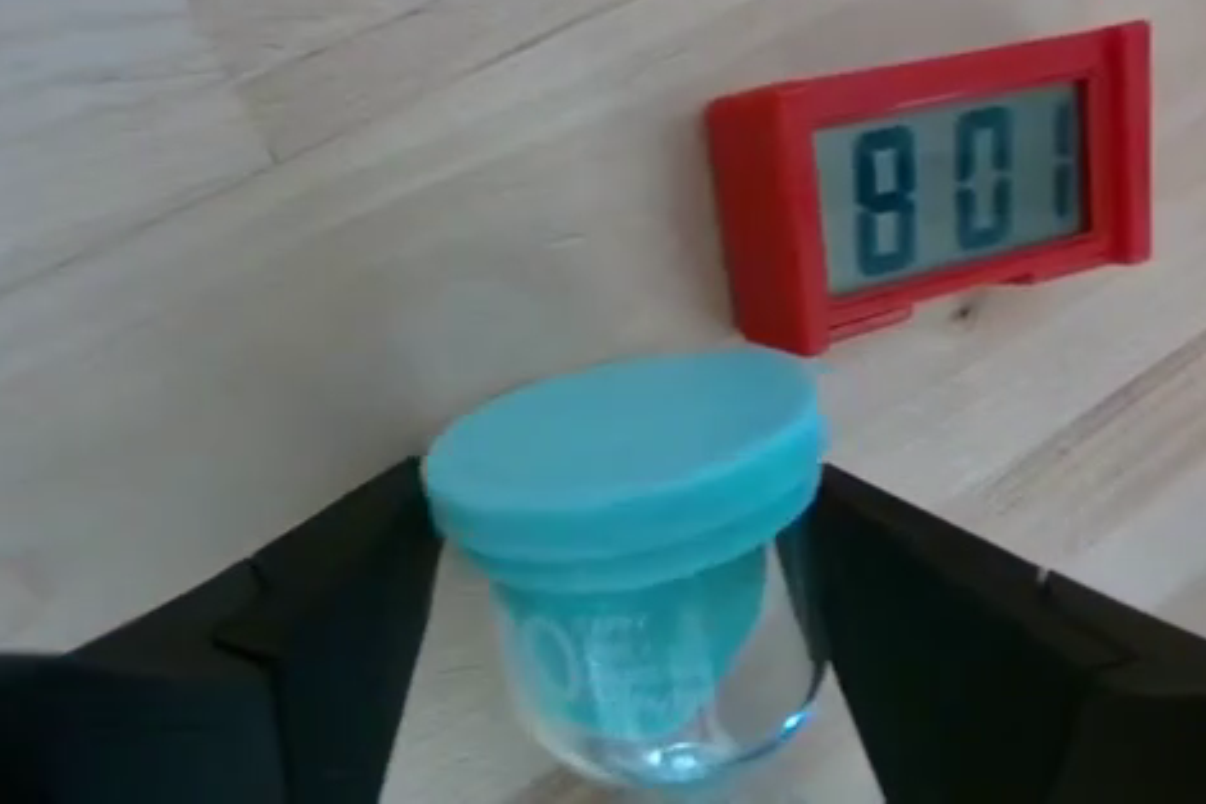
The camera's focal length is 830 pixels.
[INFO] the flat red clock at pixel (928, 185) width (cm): 3.0
